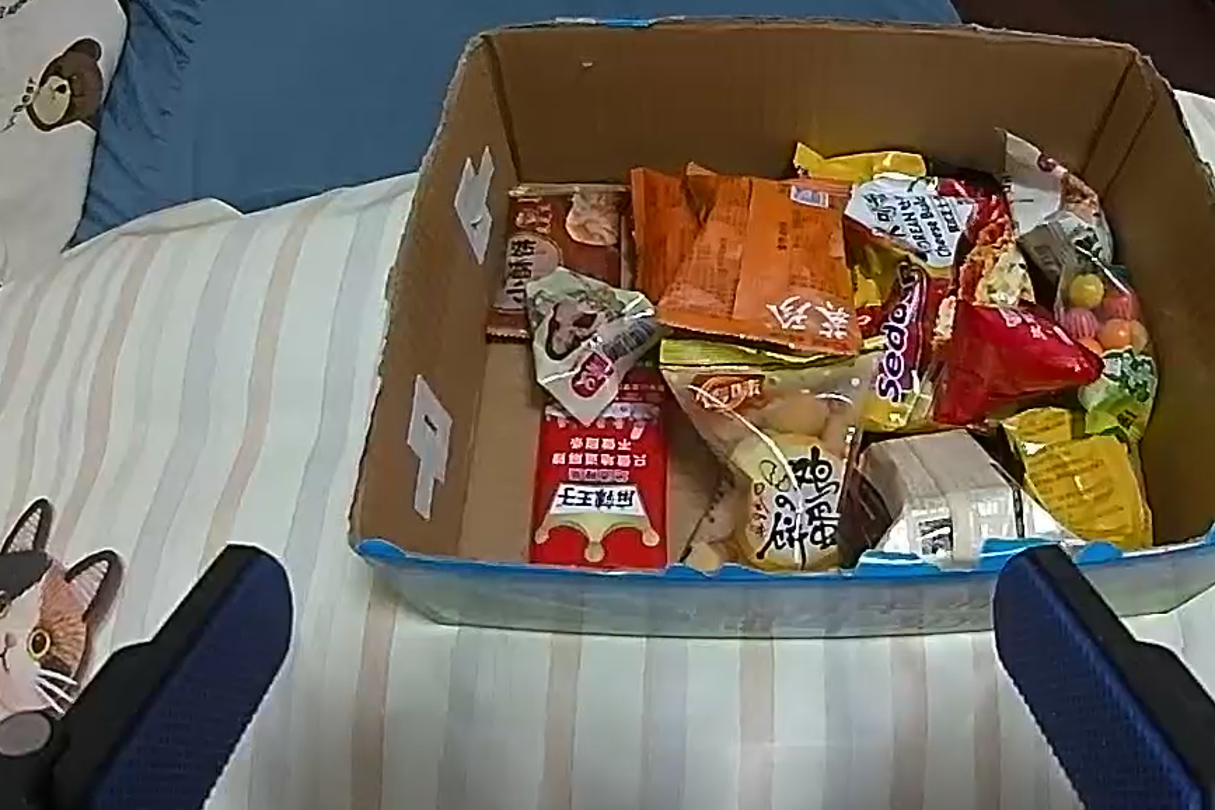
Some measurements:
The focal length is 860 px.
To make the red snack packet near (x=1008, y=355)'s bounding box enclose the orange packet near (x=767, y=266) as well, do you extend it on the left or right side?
left

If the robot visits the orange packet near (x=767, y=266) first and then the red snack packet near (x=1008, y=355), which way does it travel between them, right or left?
right

